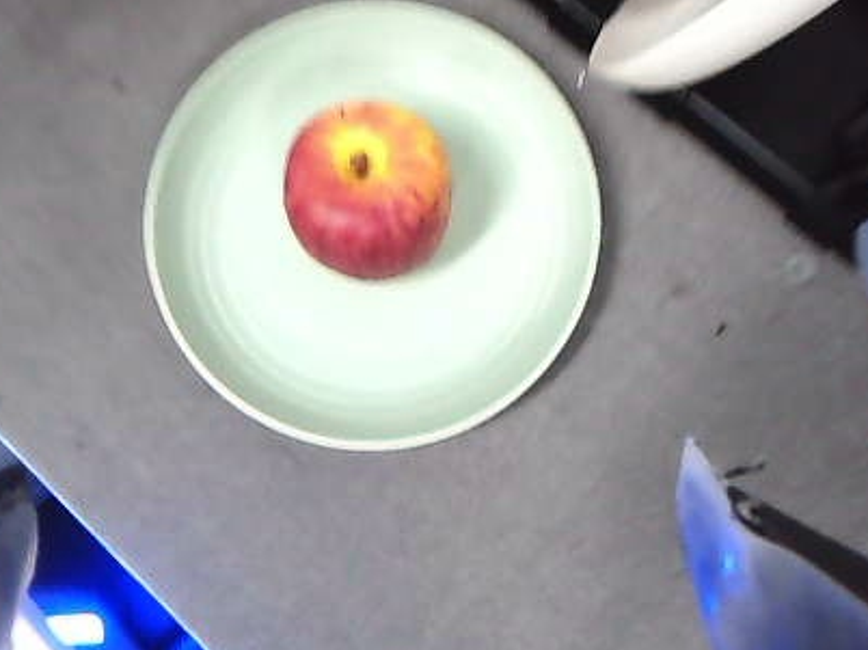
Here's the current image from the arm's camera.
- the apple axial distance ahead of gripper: 10 inches.
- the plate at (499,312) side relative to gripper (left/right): Right.
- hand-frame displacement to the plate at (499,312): Right by 2 inches, then down by 3 inches, then forward by 11 inches.
